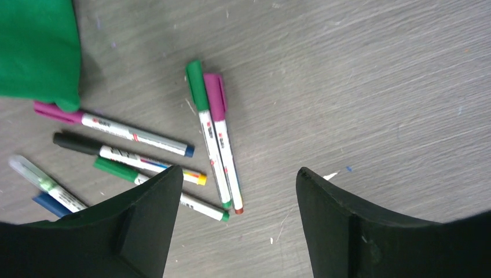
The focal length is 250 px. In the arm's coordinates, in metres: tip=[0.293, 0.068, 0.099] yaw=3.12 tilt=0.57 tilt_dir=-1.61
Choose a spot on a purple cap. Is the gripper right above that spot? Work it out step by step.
Purple cap: pixel (213, 81)
Where the gripper would land: (237, 132)
Offset right in the image ≈ -0.020 m
Offset up in the image ≈ 0.048 m
Image right, in the arm's axes = (cos(yaw), sin(yaw)) = (cos(3.12), sin(3.12)) = (-1.000, 0.022)
Image up, in the arm's axes = (-sin(yaw), cos(yaw)) = (-0.022, -1.000)
Move = offset right × image right + offset up × image up = -0.020 × (-1.000, 0.022) + 0.048 × (-0.022, -1.000) = (0.019, -0.048) m
Goal = tip + move = (0.293, 0.068) + (0.019, -0.048) = (0.312, 0.020) m
Distance to move = √(0.019² + (-0.048)²) = 0.052 m
Lined up (within 0.02 m)? 0.052 ≥ 0.02, so no
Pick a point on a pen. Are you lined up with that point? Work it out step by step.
Pen: pixel (48, 110)
Where the gripper would land: (237, 132)
Offset right in the image ≈ -0.161 m
Offset up in the image ≈ 0.025 m
Image right, in the arm's axes = (cos(yaw), sin(yaw)) = (cos(3.12), sin(3.12)) = (-1.000, 0.022)
Image up, in the arm's axes = (-sin(yaw), cos(yaw)) = (-0.022, -1.000)
Move = offset right × image right + offset up × image up = -0.161 × (-1.000, 0.022) + 0.025 × (-0.022, -1.000) = (0.160, -0.029) m
Goal = tip + move = (0.293, 0.068) + (0.160, -0.029) = (0.453, 0.039) m
Distance to move = √(0.160² + (-0.029)²) = 0.163 m
Lined up (within 0.02 m)? 0.163 ≥ 0.02, so no
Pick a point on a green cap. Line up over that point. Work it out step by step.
Green cap: pixel (193, 68)
Where the gripper would land: (237, 132)
Offset right in the image ≈ -0.036 m
Offset up in the image ≈ 0.058 m
Image right, in the arm's axes = (cos(yaw), sin(yaw)) = (cos(3.12), sin(3.12)) = (-1.000, 0.022)
Image up, in the arm's axes = (-sin(yaw), cos(yaw)) = (-0.022, -1.000)
Move = offset right × image right + offset up × image up = -0.036 × (-1.000, 0.022) + 0.058 × (-0.022, -1.000) = (0.035, -0.059) m
Goal = tip + move = (0.293, 0.068) + (0.035, -0.059) = (0.328, 0.009) m
Distance to move = √(0.035² + (-0.059)²) = 0.069 m
Lined up already (within 0.02 m)? 0.069 ≥ 0.02, so no
